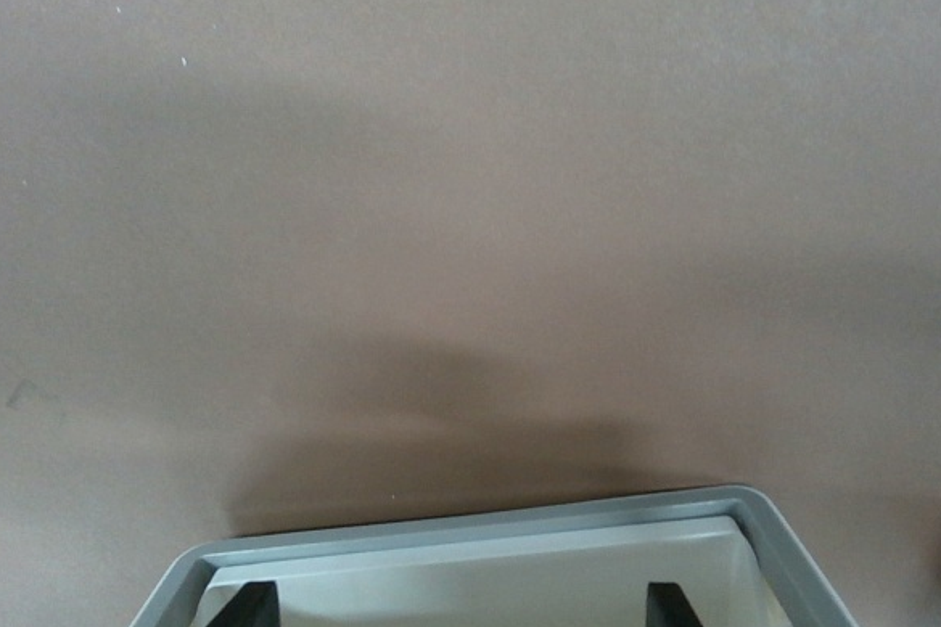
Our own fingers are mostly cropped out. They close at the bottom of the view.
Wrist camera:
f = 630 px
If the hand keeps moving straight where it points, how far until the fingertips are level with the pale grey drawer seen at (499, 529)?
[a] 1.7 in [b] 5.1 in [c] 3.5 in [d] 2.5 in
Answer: [b] 5.1 in
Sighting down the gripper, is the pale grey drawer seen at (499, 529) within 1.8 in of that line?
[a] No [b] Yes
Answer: [b] Yes
